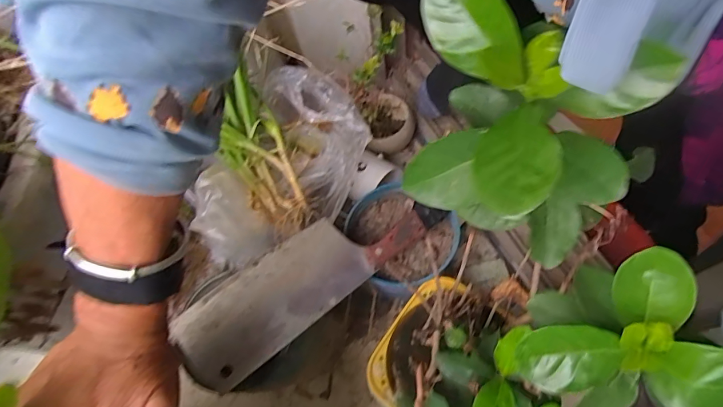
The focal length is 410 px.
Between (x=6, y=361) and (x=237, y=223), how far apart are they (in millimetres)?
198

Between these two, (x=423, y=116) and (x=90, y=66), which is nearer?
(x=90, y=66)

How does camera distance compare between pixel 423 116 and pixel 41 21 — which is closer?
pixel 41 21

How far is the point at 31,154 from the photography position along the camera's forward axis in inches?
15.77

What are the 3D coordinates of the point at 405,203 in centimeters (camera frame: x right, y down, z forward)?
(5.7, 0.0, 51.2)

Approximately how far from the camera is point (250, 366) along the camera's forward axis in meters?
0.379

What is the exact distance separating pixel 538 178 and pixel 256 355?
0.314 metres

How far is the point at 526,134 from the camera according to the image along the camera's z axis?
0.183 metres

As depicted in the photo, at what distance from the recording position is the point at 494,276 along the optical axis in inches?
22.06

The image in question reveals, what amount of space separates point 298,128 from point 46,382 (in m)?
0.369

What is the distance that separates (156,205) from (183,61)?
0.085 metres

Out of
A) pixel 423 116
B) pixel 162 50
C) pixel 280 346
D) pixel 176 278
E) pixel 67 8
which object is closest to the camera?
pixel 67 8

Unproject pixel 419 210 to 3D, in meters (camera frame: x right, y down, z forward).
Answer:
(0.067, 0.008, 0.467)

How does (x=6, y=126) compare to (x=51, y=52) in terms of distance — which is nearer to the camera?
(x=51, y=52)

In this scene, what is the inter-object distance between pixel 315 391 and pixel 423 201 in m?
0.397

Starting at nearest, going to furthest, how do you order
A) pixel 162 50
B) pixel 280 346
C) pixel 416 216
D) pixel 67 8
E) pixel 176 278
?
pixel 67 8 → pixel 162 50 → pixel 176 278 → pixel 280 346 → pixel 416 216

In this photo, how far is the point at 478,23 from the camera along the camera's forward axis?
19.1cm

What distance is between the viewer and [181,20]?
0.688 ft

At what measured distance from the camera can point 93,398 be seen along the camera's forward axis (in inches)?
10.21

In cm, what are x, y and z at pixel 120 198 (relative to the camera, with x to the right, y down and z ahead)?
(-12.7, -0.3, 23.5)

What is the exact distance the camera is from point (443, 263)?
459mm

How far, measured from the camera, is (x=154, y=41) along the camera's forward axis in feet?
0.669

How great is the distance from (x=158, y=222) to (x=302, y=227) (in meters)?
0.214
